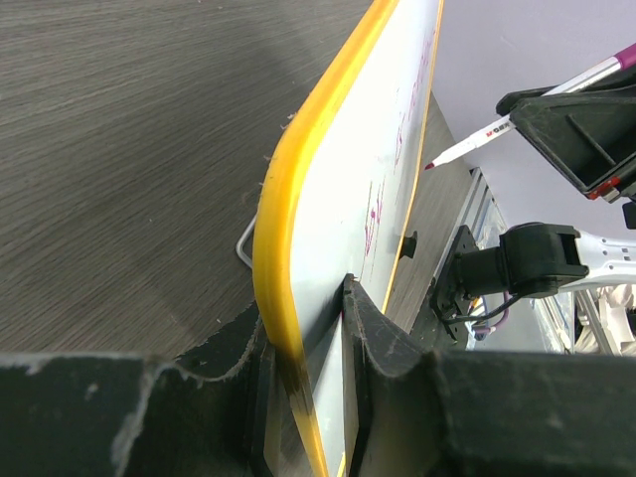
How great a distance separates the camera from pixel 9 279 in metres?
0.181

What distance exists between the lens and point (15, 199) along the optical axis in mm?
191

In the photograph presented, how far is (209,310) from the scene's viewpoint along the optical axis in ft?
0.838

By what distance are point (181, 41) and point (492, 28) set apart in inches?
21.45

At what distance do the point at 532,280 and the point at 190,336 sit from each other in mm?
400

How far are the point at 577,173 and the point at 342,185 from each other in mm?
222

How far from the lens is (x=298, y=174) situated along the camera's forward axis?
8.5cm

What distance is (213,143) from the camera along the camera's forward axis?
0.291 m

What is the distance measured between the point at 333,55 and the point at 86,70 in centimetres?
29.9

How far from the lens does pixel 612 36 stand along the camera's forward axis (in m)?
0.569

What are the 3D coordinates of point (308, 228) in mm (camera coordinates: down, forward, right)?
(-3, 96, -3)

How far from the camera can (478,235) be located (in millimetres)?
672

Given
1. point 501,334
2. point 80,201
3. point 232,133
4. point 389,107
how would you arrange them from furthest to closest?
point 501,334, point 232,133, point 80,201, point 389,107

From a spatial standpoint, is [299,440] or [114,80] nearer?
[114,80]

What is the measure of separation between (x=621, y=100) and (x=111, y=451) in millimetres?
304

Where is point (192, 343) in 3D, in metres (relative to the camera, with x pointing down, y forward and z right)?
(0.063, 0.240, -0.078)

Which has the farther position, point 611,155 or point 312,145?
point 611,155

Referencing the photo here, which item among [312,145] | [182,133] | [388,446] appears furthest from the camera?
[182,133]

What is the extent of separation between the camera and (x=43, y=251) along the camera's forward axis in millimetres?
194

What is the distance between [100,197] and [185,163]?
0.064 meters

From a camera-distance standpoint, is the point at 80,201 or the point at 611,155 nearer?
the point at 80,201

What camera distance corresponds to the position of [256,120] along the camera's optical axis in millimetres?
333

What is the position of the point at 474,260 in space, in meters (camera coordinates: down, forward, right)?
(0.027, 0.521, 0.208)
